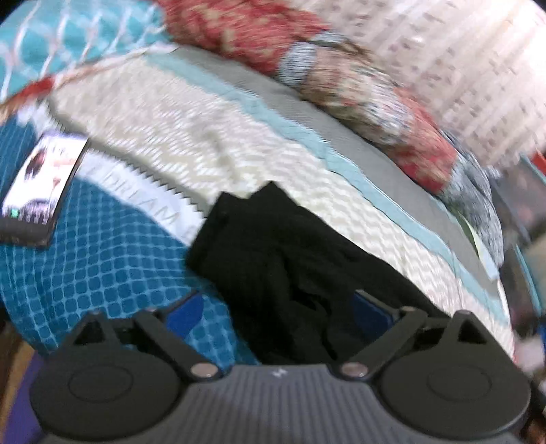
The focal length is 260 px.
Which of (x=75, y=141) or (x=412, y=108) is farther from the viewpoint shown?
(x=412, y=108)

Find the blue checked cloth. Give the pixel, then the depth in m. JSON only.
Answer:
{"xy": [102, 246], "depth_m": 0.176}

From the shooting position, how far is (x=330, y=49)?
2.370 ft

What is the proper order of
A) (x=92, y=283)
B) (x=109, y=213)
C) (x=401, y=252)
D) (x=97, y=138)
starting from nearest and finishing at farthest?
(x=92, y=283), (x=109, y=213), (x=97, y=138), (x=401, y=252)

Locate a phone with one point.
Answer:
(41, 184)

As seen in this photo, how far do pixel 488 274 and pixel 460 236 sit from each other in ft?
0.70

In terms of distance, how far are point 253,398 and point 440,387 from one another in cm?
4.7

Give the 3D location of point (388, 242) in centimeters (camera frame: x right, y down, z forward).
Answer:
(20.2, 1.4, 44.6)

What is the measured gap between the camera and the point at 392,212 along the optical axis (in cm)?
53.1

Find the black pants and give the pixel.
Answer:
(290, 260)

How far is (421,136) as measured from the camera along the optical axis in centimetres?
65.6

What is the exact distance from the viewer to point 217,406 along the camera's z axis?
4.7 cm

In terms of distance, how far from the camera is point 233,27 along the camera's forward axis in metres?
0.52

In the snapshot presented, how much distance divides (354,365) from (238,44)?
73.0cm

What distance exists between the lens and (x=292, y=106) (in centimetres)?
57.4

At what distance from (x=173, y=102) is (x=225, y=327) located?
14.03 inches

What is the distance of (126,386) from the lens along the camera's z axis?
48 millimetres

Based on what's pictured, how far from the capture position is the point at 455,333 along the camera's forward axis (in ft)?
0.23

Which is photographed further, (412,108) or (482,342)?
(412,108)

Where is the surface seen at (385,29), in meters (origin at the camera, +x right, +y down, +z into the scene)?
(0.537, -1.036, 0.887)
